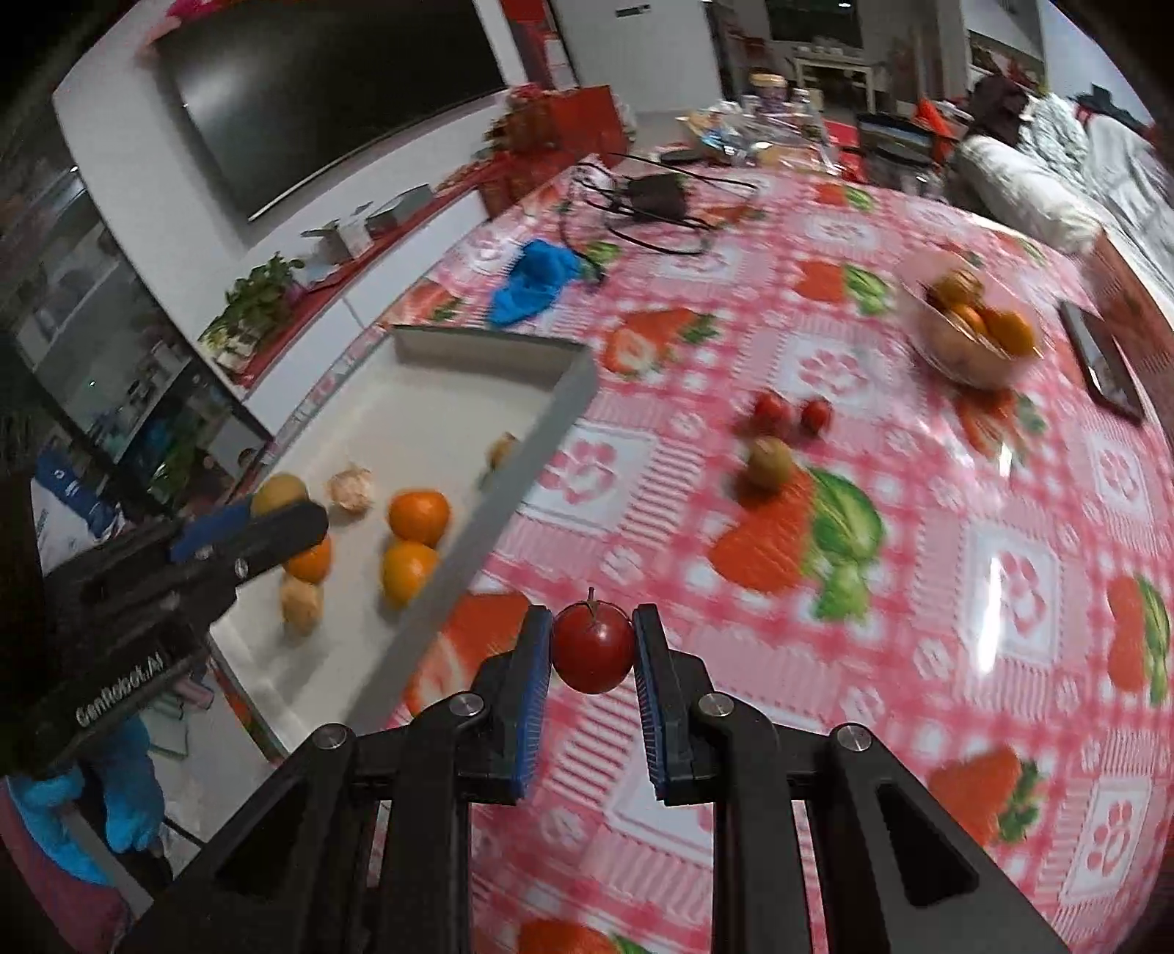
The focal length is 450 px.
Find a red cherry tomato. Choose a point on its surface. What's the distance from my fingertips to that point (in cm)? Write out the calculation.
Where the fingertips would meet: pixel (595, 626), depth ≈ 12.9 cm
Red cherry tomato: pixel (593, 641), depth ≈ 10.3 cm
Ahead = object depth − fingertip depth = 10.3 − 12.9 = -2.6 cm
Right of the fingertips ≈ -0.1 cm
Down from the fingertips ≈ -0.4 cm
Distance = √(ahead² + right² + down²) = √((-2.6)² + (-0.1)² + (-0.4)²) = 2.6 cm
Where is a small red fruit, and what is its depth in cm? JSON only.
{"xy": [817, 412], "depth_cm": 21.9}
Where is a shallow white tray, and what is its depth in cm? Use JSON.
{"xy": [417, 415], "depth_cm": 31.9}
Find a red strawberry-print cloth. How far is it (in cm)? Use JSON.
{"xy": [968, 627], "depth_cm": 15.0}
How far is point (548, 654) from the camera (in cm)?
10.3
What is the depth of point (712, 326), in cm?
30.0
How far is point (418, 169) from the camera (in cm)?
170.5
